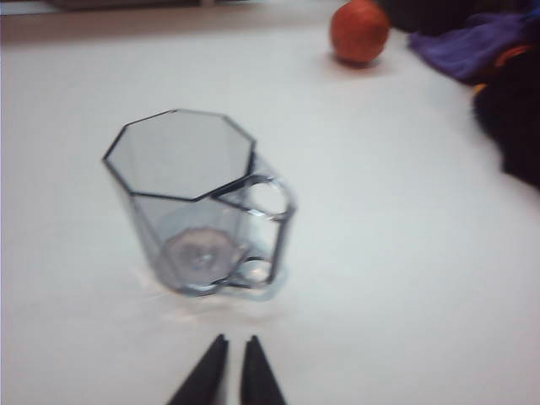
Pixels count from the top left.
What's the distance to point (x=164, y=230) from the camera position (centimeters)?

20.9

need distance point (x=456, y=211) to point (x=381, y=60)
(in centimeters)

28.3

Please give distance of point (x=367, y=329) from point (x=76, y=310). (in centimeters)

19.0

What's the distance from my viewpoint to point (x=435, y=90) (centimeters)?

48.4

